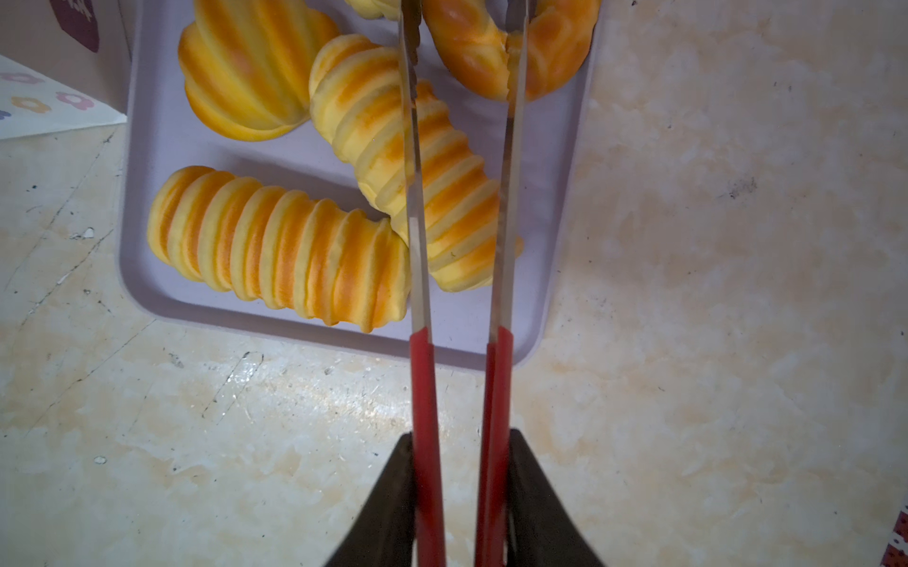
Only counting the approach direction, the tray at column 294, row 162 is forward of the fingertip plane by 15.1 cm.
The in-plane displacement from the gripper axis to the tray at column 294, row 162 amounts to 10.3 cm left and 5.8 cm up.
